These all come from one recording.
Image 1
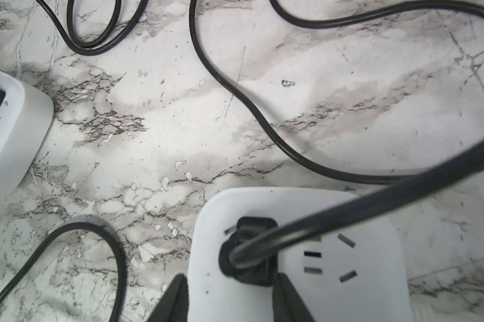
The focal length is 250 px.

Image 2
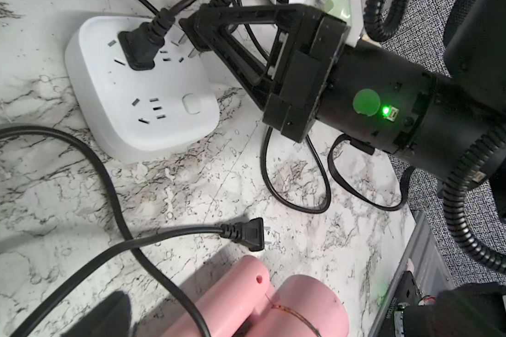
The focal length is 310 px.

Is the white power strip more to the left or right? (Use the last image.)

left

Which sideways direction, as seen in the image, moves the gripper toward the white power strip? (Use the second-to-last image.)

left

